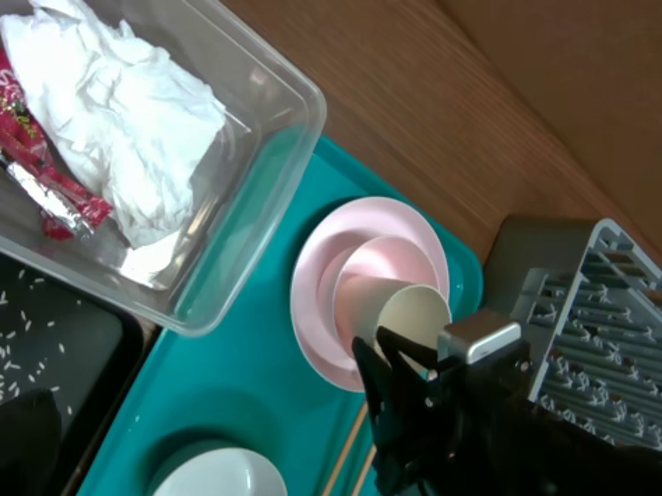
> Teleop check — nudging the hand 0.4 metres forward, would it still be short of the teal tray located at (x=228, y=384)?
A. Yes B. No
B.
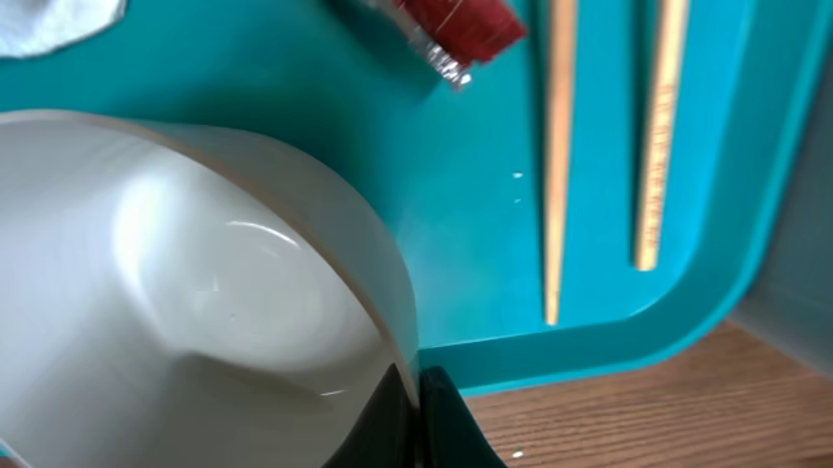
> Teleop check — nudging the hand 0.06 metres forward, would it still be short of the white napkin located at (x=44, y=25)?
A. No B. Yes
A.
